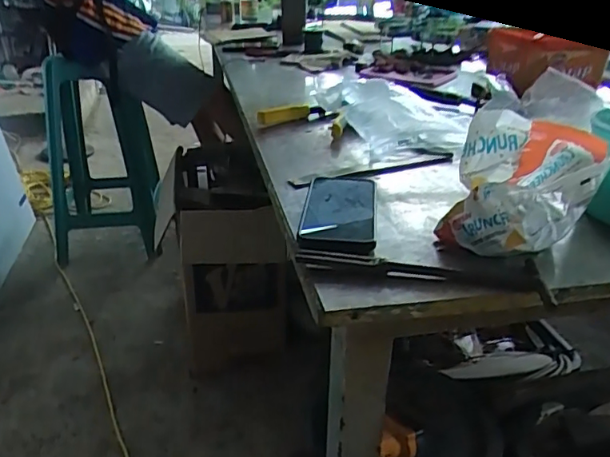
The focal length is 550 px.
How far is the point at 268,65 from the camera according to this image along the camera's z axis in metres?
1.599

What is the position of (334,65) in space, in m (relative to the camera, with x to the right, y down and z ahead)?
(0.074, -0.412, 1.391)

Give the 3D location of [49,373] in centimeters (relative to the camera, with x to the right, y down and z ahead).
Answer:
(-70.1, 39.8, 147.6)

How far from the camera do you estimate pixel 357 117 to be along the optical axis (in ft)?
2.881

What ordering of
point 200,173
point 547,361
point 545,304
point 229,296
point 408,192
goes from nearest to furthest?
1. point 545,304
2. point 408,192
3. point 547,361
4. point 229,296
5. point 200,173

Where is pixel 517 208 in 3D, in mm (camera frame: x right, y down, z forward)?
(182, -17, 477)

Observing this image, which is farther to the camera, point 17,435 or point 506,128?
point 17,435

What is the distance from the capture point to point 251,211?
122.4cm

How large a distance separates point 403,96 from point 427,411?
47.9 centimetres

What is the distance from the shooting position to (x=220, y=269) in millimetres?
1315

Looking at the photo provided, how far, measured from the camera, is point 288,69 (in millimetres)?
1550

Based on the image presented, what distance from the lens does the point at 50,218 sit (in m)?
2.162

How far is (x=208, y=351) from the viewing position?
142.3cm

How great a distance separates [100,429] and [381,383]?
0.969 meters

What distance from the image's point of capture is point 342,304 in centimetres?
47.6

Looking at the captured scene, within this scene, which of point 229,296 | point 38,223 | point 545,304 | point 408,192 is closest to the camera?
point 545,304

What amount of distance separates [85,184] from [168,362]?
109.2cm

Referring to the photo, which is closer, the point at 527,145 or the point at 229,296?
the point at 527,145

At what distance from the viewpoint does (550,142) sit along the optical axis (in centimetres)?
56.5

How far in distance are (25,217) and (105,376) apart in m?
0.902

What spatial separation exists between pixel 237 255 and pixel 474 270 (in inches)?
30.50

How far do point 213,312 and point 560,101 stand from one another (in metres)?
1.047

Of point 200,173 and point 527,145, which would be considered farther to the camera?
point 200,173
